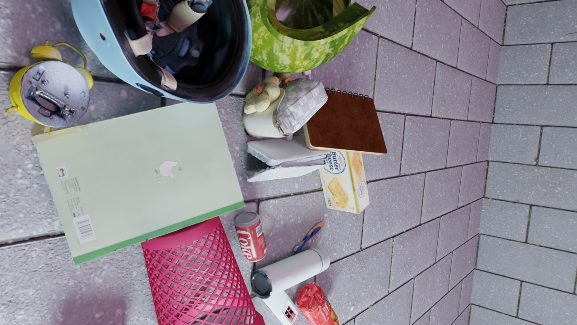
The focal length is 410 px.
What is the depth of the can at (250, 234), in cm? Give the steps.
Opposite edges: (245, 212), (257, 261)
Real size across the line of sight ≈ 10.6 cm
Size in pixels = √((257 - 245)² + (261 - 212)²) = 50 px
Distance from the camera = focal length · real size / size in pixels = 410 · 10.6 / 50 = 86.9 cm
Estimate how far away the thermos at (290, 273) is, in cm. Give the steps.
Opposite edges: (252, 288), (328, 254)
Real size across the line of sight ≈ 19.8 cm
Size in pixels = √((328 - 252)² + (288 - 254)²) = 83 px
Distance from the camera = focal length · real size / size in pixels = 410 · 19.8 / 83 = 97.8 cm
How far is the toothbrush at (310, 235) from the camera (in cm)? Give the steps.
Opposite edges: (323, 221), (294, 252)
Real size across the line of sight ≈ 11.0 cm
Size in pixels = √((323 - 294)² + (252 - 221)²) = 42 px
Distance from the camera = focal length · real size / size in pixels = 410 · 11.0 / 42 = 107.4 cm
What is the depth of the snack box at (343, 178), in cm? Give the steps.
Opposite edges: (343, 151), (343, 211)
Real size across the line of sight ≈ 15.4 cm
Size in pixels = 211 - 151 = 60 px
Distance from the camera = focal length · real size / size in pixels = 410 · 15.4 / 60 = 105.2 cm
